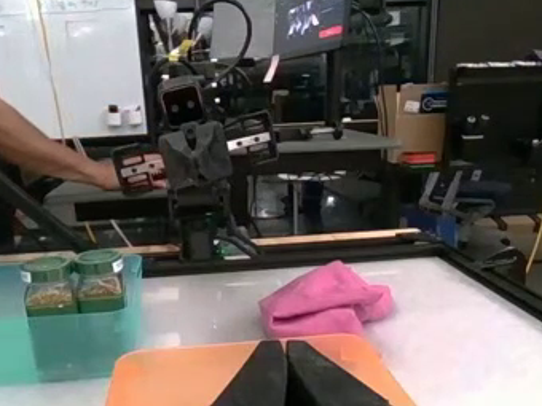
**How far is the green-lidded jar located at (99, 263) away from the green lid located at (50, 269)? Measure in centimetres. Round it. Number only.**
4

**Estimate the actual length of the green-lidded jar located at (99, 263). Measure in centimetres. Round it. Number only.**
6

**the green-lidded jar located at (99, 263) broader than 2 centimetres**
Yes

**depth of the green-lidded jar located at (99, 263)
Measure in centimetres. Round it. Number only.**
48

